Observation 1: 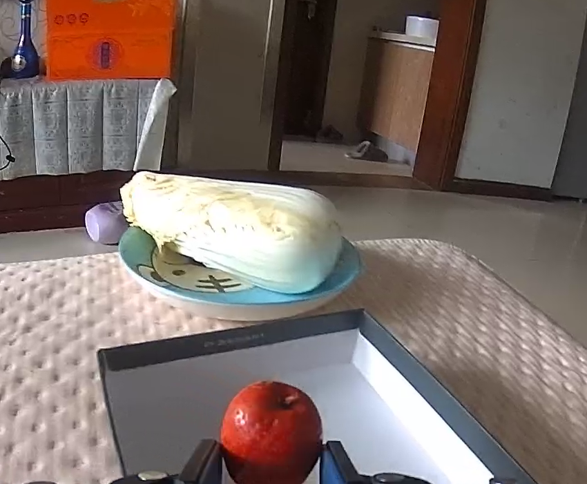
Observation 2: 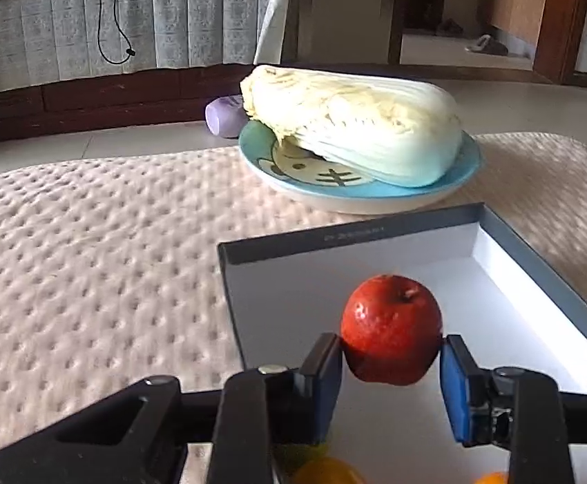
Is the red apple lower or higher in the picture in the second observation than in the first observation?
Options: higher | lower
higher
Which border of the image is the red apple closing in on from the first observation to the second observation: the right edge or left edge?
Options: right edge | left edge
right edge
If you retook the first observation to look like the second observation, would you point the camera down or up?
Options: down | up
down
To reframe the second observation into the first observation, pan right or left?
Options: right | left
right
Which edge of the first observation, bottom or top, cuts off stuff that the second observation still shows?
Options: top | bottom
bottom
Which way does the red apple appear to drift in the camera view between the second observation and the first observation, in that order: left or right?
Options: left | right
left
